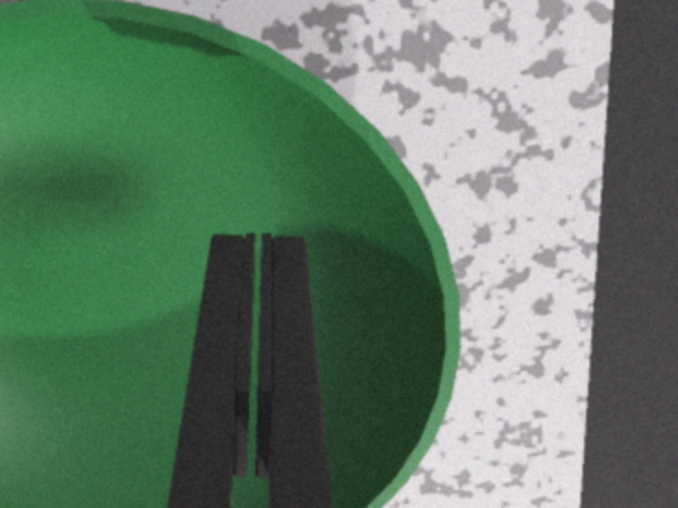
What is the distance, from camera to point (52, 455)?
188 mm

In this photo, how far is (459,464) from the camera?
214 mm

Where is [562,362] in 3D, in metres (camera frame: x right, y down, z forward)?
(0.057, 0.028, 0.199)

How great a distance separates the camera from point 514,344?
19.5cm

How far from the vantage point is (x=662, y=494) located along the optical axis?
223mm

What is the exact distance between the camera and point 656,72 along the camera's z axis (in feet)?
0.537

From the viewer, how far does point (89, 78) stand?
142 millimetres

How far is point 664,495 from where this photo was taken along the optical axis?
22.3 centimetres

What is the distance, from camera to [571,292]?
18.9cm
